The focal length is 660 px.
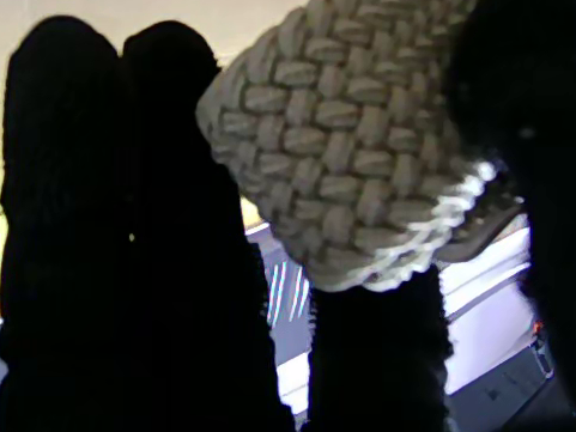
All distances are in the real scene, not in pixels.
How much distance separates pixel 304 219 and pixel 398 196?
0.038ft

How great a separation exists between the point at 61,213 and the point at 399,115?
46 mm

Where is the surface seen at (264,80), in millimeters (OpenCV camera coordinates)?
(-3, -18, 84)

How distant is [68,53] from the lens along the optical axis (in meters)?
0.086

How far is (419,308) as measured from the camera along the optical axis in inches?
4.92

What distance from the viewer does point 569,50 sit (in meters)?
0.075

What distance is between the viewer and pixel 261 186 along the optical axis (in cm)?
8.5

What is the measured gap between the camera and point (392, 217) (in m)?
0.083

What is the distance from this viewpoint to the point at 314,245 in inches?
3.35

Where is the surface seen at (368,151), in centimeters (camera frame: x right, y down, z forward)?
(0.9, -0.8, 8.2)

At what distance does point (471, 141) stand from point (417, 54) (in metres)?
0.013

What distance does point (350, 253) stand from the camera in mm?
84

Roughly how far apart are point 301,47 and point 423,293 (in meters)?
0.060

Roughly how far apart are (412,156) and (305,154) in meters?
0.013

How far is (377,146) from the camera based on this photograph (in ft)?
0.271

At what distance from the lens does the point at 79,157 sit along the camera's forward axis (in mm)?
86

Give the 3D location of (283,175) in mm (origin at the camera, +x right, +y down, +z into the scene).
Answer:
(-1, -5, 84)

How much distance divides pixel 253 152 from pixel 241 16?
358 mm
